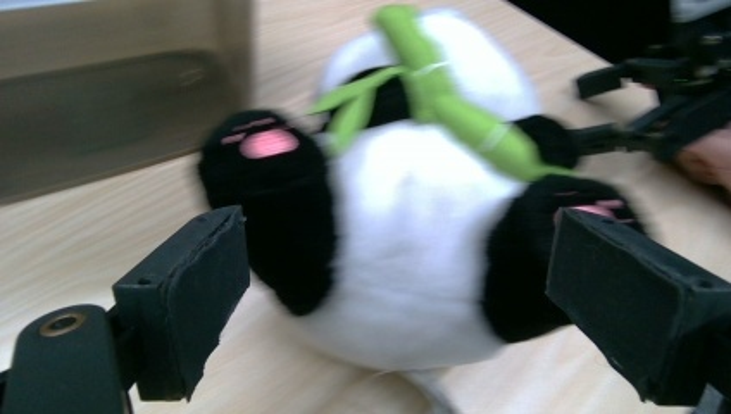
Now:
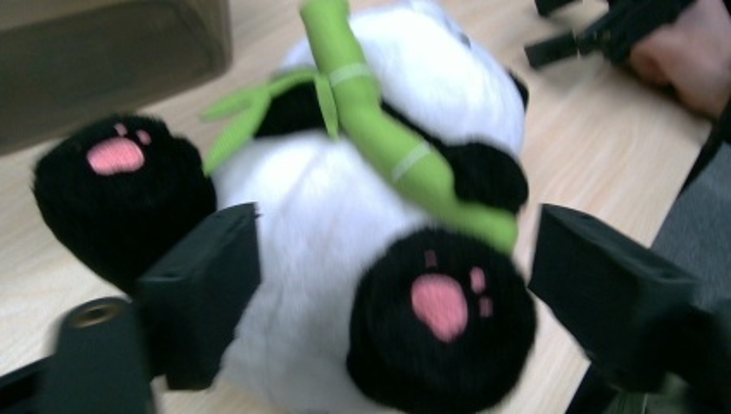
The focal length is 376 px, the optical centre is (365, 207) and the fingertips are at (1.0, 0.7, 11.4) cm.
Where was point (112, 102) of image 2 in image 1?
[125, 157]
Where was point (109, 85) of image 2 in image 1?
[122, 141]
